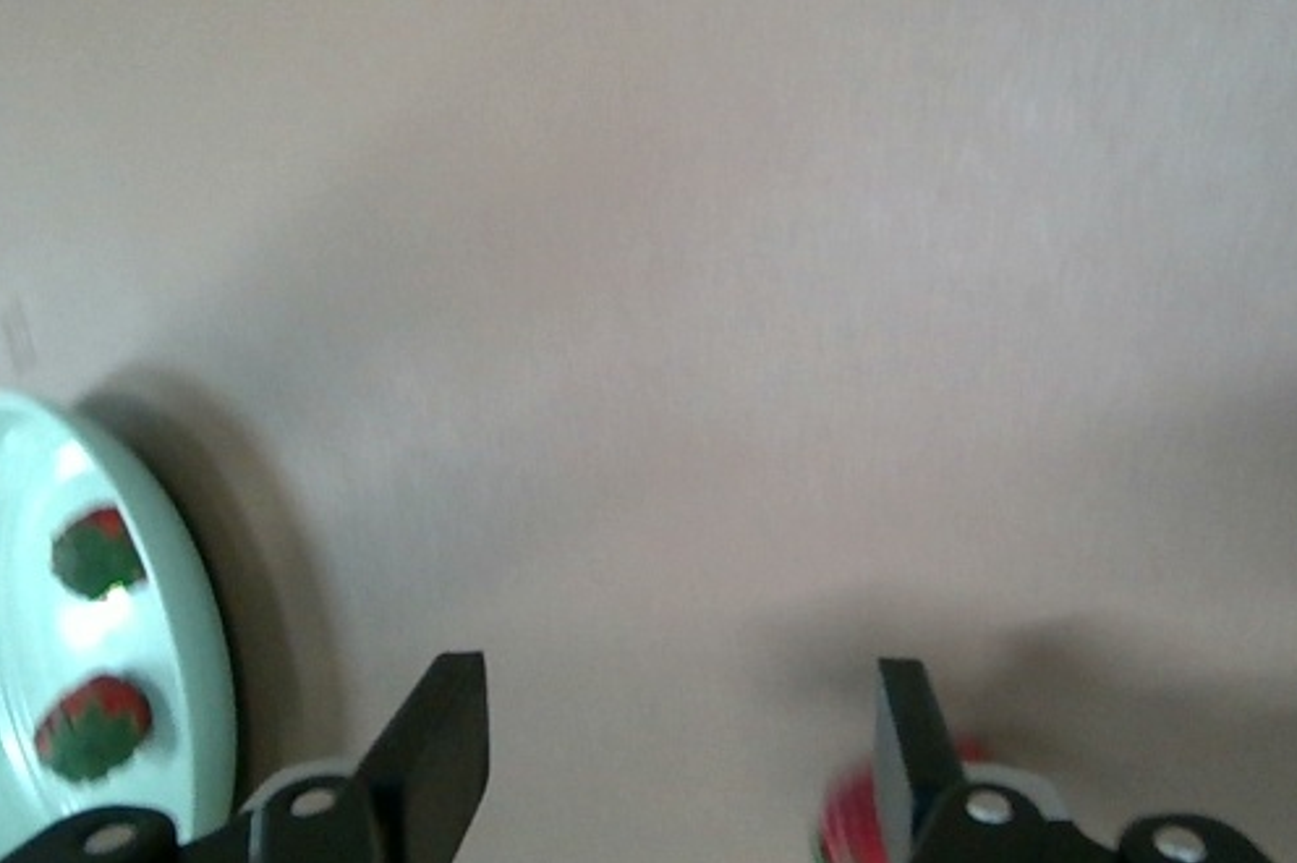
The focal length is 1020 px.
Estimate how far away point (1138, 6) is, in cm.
16.9
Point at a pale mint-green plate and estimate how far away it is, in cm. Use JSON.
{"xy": [16, 469], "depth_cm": 39.9}
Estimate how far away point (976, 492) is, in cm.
19.2
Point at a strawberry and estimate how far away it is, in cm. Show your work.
Location: (98, 723)
Endpoints: (61, 696), (124, 759)
Size in the image = √((124 - 61)² + (759 - 696)²) = 89 px
True size ≈ 3.3 cm
Distance from the camera = focal length · true size / size in the image = 1020 · 3.3 / 89 = 37.8 cm
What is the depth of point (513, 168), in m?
0.25
